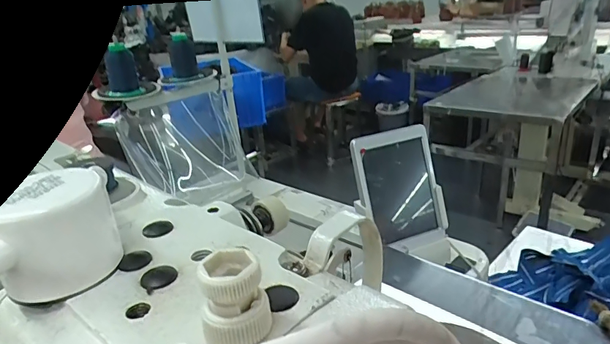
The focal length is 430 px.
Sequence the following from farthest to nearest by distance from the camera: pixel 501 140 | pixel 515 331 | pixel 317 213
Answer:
1. pixel 501 140
2. pixel 317 213
3. pixel 515 331

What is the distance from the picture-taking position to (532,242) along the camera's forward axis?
3.539 feet

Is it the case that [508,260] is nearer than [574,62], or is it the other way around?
[508,260]

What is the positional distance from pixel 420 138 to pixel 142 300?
68.0cm

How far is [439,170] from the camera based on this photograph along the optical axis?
2.25 metres

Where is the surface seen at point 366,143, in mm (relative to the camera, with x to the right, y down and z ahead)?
(103, -47, 725)

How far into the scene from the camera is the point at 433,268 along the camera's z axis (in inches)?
22.51

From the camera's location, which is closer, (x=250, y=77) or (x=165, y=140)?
(x=165, y=140)

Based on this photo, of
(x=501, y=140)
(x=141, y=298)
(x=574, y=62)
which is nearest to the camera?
(x=141, y=298)

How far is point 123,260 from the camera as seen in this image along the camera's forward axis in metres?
0.16

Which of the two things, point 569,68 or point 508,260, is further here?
point 569,68

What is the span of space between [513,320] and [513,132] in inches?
75.15

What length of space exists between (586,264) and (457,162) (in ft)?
4.23

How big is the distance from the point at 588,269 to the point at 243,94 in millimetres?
1261

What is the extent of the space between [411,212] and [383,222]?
0.06 m

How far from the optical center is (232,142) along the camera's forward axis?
3.446ft

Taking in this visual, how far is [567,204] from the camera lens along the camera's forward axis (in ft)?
7.17

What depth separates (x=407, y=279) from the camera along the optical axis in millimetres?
547

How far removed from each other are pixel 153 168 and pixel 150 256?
781mm

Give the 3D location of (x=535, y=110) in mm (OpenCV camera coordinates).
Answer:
(1189, -316, 2241)

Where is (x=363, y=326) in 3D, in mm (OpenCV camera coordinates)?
(15, 40, 112)

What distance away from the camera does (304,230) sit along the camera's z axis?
71.9cm

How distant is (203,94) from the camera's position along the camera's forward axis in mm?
971
